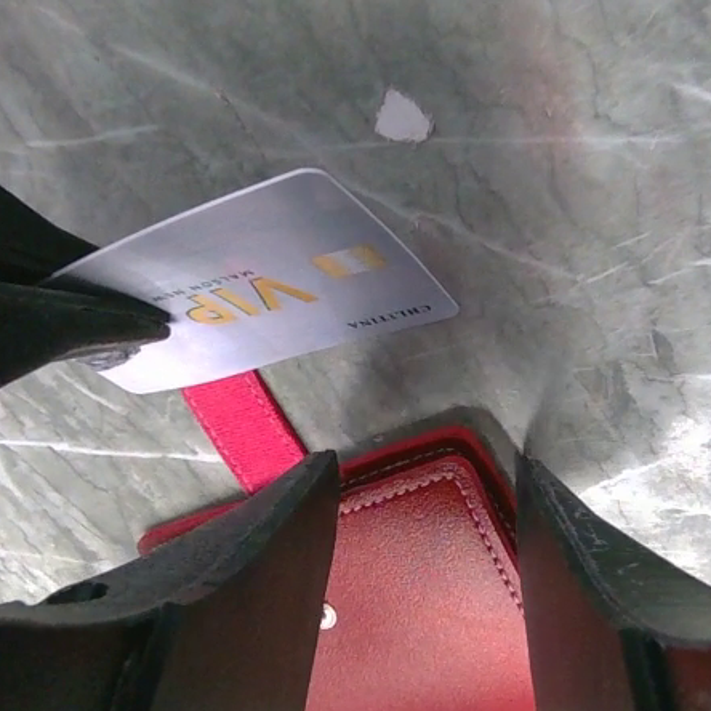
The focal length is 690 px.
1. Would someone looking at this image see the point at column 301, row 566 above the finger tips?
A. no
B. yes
A.
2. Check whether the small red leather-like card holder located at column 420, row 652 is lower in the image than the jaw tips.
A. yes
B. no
A.
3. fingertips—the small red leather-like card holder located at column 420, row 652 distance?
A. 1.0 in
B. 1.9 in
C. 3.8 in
B.
